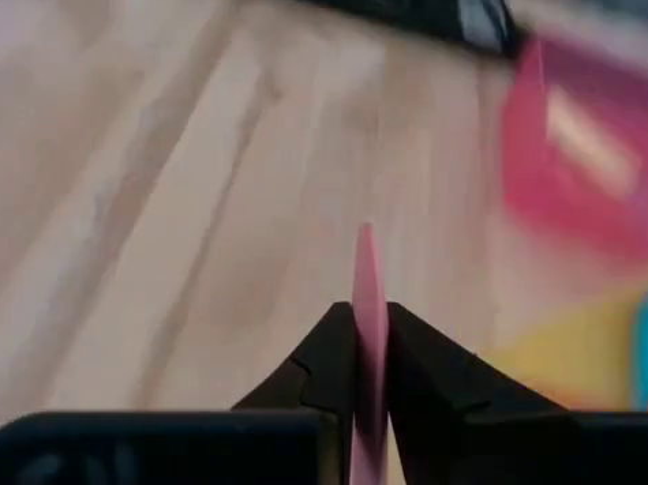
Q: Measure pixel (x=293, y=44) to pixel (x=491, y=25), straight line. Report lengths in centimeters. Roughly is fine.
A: In the real scene, pixel (x=293, y=44) and pixel (x=491, y=25) are separated by 21 cm, point to point.
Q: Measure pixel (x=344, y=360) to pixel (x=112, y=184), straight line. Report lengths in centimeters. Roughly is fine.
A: In the real scene, pixel (x=344, y=360) and pixel (x=112, y=184) are separated by 25 cm, point to point.
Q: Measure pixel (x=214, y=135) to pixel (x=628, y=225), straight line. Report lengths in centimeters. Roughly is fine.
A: In the real scene, pixel (x=214, y=135) and pixel (x=628, y=225) are separated by 30 cm, point to point.
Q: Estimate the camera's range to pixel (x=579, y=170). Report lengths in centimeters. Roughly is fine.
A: In this image, the depth of pixel (x=579, y=170) is roughly 39 cm.
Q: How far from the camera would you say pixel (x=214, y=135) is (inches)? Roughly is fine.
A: Pixel (x=214, y=135) lies at roughly 13 in from the camera.
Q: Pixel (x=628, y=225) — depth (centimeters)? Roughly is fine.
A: Along the camera's viewing axis, pixel (x=628, y=225) is 31 cm out.
